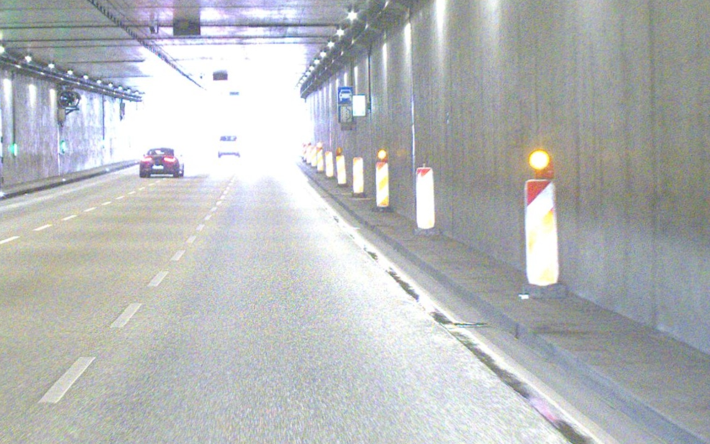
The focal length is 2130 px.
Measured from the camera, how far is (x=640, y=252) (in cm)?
1853

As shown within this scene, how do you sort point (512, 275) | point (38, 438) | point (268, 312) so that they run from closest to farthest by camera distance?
1. point (38, 438)
2. point (268, 312)
3. point (512, 275)

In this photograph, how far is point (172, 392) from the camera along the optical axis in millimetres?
13659

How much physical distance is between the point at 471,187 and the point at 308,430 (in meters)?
23.3

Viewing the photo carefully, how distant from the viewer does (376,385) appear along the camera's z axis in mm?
14357

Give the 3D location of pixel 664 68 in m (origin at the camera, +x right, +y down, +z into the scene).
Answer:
(2.48, -1.22, 17.13)

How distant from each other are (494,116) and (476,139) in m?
3.06

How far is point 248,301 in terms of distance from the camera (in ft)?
73.3

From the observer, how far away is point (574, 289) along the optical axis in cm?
2106

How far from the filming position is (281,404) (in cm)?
1329

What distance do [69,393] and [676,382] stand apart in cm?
385

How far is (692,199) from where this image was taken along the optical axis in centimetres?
1621

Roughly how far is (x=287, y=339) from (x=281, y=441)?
6412 millimetres

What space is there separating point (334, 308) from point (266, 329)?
2622 mm

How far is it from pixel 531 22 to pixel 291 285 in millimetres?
4381

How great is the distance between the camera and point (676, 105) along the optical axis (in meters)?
16.7

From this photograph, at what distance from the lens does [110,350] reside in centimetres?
1672

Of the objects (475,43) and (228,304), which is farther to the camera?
(475,43)

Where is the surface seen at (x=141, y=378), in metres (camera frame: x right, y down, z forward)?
(-1.46, 1.06, 14.57)

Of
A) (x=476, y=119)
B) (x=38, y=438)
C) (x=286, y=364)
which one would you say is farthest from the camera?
(x=476, y=119)

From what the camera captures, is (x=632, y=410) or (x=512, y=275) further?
(x=512, y=275)

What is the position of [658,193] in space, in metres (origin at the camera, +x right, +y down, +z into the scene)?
(2.50, -0.23, 17.66)

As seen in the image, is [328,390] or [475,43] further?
[475,43]
